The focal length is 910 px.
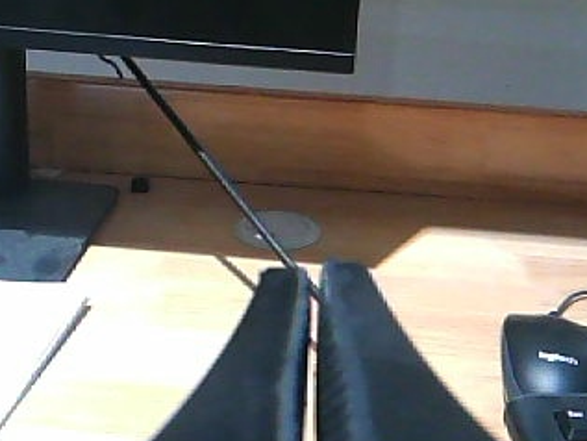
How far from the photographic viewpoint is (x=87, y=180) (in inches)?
31.09

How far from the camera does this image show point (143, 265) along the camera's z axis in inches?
26.19

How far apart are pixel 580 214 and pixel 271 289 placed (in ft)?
2.409

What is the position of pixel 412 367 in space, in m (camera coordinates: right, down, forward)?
(0.012, 0.014, 0.092)

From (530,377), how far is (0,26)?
392 millimetres

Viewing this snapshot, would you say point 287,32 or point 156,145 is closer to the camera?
point 287,32

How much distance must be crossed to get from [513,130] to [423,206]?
0.103 m

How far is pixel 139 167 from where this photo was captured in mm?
808

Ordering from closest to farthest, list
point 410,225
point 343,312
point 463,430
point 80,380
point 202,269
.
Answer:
point 463,430 → point 343,312 → point 80,380 → point 202,269 → point 410,225

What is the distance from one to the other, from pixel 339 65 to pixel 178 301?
0.192 m

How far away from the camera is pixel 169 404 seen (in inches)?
20.74

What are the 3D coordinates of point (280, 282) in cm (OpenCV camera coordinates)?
(-0.2, 0.7, 11.3)

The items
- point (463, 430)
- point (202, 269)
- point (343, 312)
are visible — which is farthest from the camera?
point (202, 269)

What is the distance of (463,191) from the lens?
0.813 m

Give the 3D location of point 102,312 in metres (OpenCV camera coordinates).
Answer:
(-0.123, 0.058, 0.607)

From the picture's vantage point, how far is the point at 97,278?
64.5 centimetres

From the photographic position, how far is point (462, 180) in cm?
80.8

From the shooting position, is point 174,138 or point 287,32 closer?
point 287,32

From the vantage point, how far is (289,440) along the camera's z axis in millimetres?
81

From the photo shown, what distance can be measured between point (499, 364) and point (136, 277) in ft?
0.828

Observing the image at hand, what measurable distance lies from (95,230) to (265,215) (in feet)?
0.456

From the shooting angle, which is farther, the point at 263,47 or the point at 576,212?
the point at 576,212

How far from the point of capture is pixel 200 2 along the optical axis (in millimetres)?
571
